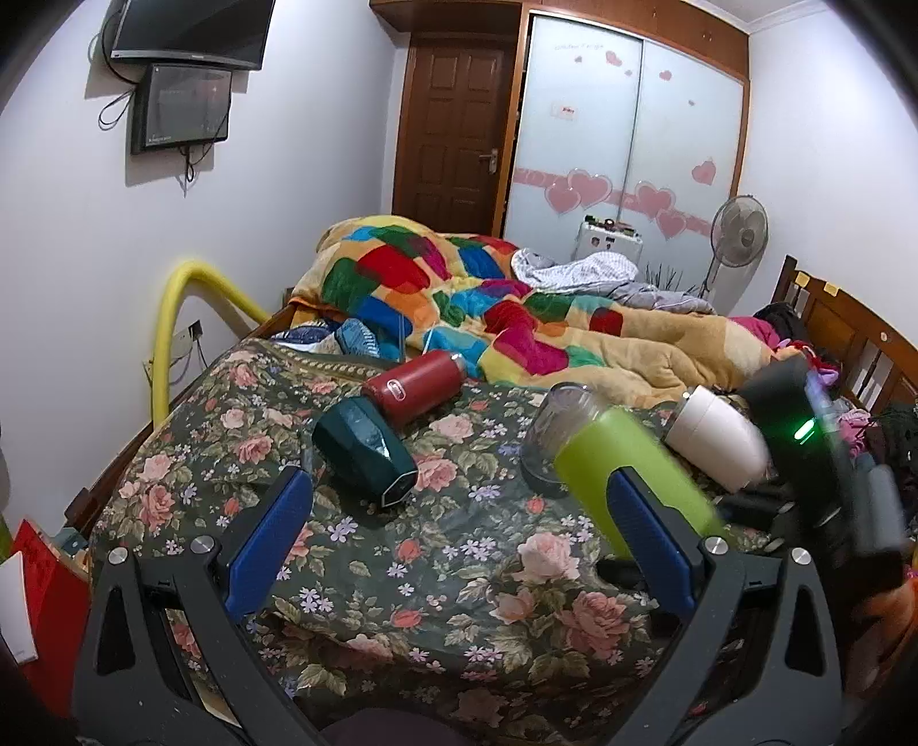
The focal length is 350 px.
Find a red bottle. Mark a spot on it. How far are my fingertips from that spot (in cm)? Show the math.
Where the fingertips would meet: pixel (459, 461), depth ~ 13.1 cm
Red bottle: pixel (409, 389), depth ~ 35.9 cm
Forward = object depth - fingertip depth = 35.9 - 13.1 = 22.8 cm
Right of the fingertips ~ -5.2 cm
Down from the fingertips ~ -1.4 cm
Distance = sqrt(forward**2 + right**2 + down**2) = sqrt(22.8**2 + (-5.2)**2 + (-1.4)**2) = 23.4 cm
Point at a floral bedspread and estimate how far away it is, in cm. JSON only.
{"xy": [463, 607], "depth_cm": 22.5}
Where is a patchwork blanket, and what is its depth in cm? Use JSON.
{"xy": [390, 273], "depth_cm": 75.9}
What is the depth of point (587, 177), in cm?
181.1
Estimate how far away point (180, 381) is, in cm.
101.6
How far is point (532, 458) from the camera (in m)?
0.34
